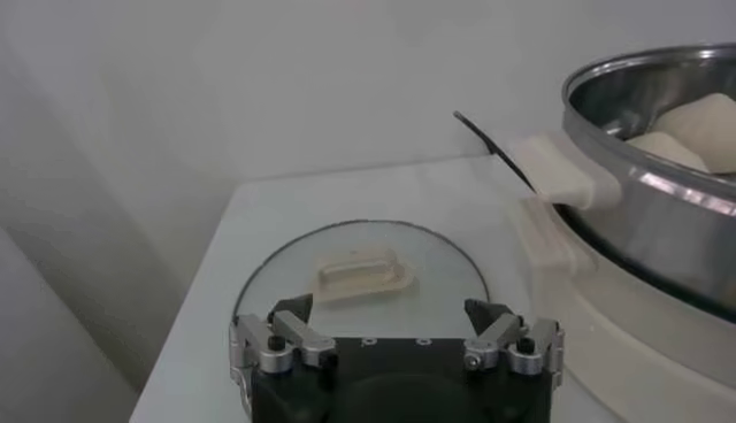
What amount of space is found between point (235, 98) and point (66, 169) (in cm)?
31.6

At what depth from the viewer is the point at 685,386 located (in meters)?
0.240

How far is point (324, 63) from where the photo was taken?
0.559 m

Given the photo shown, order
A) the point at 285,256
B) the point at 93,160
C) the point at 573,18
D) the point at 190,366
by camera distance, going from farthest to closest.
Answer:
the point at 93,160 > the point at 573,18 > the point at 285,256 > the point at 190,366

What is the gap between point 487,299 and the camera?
403mm

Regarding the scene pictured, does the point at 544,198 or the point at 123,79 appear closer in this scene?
the point at 544,198

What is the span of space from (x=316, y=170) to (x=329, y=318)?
1.042 ft

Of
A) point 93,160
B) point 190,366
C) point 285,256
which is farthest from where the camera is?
point 93,160

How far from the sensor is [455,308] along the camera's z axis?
0.397 meters

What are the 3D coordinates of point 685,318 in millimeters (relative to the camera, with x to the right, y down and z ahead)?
(185, 62, 219)

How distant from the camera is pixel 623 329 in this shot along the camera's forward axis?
0.870 ft

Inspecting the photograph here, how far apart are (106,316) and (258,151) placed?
0.531 meters

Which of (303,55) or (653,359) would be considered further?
(303,55)

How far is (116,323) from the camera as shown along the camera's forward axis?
2.685 feet

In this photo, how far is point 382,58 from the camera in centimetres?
56.0

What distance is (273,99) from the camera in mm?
583

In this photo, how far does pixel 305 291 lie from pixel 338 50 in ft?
1.143

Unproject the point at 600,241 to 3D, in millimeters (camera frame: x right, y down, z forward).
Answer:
(157, 20, 255)

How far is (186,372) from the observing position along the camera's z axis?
1.220 feet

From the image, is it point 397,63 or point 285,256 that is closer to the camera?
point 285,256

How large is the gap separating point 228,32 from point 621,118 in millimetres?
497

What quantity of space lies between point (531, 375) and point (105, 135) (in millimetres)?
683

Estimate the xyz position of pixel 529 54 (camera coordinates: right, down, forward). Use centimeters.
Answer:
(24.3, -24.2, 57.3)
